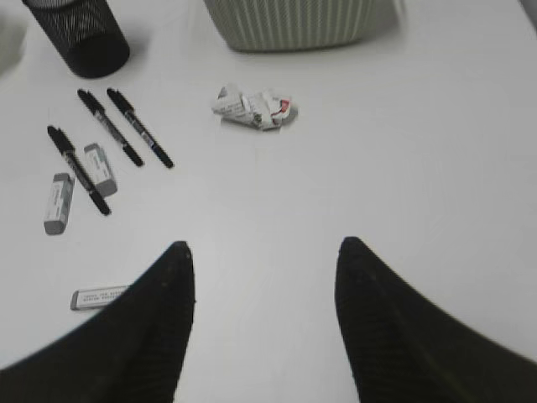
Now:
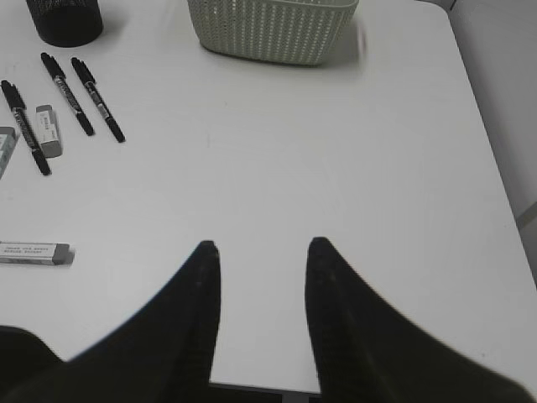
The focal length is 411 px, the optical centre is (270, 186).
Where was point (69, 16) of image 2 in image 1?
[95, 47]
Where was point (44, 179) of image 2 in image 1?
[105, 219]
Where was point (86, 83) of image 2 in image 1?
[125, 113]
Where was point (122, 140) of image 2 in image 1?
[171, 166]
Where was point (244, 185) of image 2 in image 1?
[300, 192]
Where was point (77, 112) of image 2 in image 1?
[123, 145]
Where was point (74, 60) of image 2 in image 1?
[109, 90]
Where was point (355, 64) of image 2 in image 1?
[395, 30]
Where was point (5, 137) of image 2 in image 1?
[62, 184]
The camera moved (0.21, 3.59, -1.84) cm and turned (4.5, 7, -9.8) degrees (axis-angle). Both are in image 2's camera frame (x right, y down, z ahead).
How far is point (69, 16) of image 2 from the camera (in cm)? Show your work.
Same point in image 1: (95, 47)
Lens distortion: small
Without the rotation = (95, 47) rotated by (-4.5, -7, 9.8) degrees = (63, 42)
Shift in y = 42 - 16 = 26 px
Pixels from centre = 42 - 186 = -144 px
Depth = (focal length * move down - pixels from centre * move ahead) / shift = (411 * 3.59 - (-144) * (-1.84)) / 26 = (1475.49 - 264.96) / 26 = 1210.53 / 26 = 46.6 cm
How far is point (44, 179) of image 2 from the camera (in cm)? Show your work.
Same point in image 1: (105, 219)
Lens distortion: small
Without the rotation = (105, 219) rotated by (-4.5, -7, 9.8) degrees = (36, 220)
Shift in y = 220 - 179 = 41 px
Pixels from centre = 220 - 186 = 34 px
Depth = (focal length * move down - pixels from centre * move ahead) / shift = (411 * 3.59 - 34 * (-1.84)) / 41 = (1475.49 - (-62.56)) / 41 = 1538.05 / 41 = 37.5 cm
